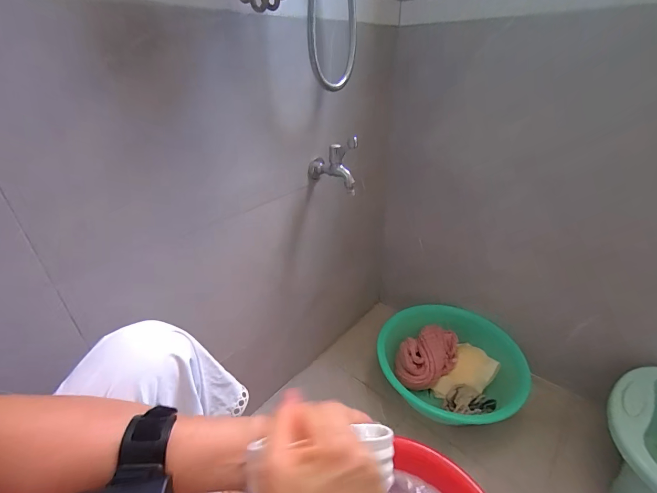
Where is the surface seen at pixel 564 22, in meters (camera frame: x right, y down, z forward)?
(0.419, -0.398, 0.578)

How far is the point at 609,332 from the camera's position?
76.4 centimetres

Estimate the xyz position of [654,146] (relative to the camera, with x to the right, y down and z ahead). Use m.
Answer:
(0.656, -0.203, 0.655)

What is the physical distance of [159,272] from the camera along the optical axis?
1.730ft

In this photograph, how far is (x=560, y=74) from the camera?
2.112ft

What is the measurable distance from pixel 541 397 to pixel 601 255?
0.38 m

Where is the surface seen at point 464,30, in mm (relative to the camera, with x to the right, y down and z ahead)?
(275, -438, 659)

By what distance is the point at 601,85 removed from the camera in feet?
2.08

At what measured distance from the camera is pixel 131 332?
1.233 ft

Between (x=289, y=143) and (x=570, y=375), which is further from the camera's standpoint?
(x=570, y=375)

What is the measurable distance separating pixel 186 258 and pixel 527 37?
74.6cm

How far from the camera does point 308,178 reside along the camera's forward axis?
2.295ft

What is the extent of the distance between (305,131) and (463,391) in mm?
699

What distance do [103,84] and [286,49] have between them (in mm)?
273

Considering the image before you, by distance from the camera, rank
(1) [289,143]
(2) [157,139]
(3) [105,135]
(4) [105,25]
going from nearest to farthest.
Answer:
1. (4) [105,25]
2. (3) [105,135]
3. (2) [157,139]
4. (1) [289,143]

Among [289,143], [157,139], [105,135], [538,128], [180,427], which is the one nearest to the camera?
[180,427]

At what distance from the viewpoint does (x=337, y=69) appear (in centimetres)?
70.8

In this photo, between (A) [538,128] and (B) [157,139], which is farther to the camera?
(A) [538,128]

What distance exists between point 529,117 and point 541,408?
2.318 ft

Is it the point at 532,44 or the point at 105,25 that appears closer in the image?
the point at 105,25

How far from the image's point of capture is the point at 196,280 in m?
0.57

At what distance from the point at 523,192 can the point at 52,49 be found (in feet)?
3.00

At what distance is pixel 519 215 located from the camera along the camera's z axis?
33.13 inches
